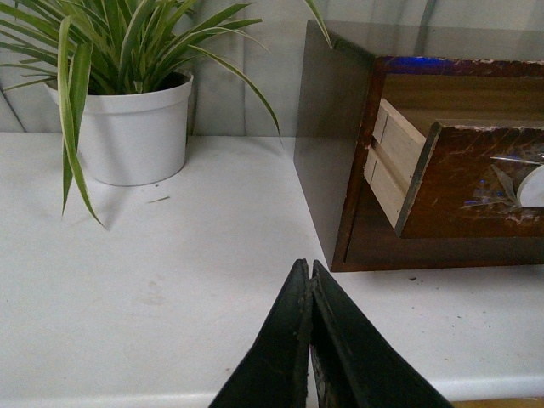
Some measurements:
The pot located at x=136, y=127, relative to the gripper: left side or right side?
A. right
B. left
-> B
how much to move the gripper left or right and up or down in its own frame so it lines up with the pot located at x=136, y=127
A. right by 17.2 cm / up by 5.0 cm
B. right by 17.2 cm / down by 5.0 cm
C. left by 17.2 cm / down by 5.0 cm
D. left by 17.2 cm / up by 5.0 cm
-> C
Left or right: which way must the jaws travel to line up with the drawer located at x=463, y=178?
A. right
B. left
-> A
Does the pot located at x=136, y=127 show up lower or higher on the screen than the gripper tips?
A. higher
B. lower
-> A
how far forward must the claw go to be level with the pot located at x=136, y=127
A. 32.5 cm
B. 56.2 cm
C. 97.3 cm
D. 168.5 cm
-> A
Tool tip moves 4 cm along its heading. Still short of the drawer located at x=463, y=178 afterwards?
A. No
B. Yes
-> B
